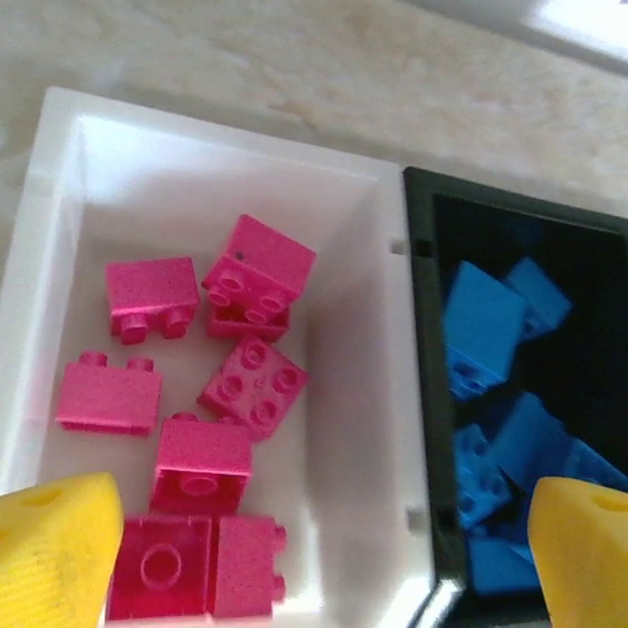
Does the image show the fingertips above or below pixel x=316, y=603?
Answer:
above
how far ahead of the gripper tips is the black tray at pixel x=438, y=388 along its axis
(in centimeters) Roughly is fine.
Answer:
7
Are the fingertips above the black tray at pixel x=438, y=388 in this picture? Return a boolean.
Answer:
false
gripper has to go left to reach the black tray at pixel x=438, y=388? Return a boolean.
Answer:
false
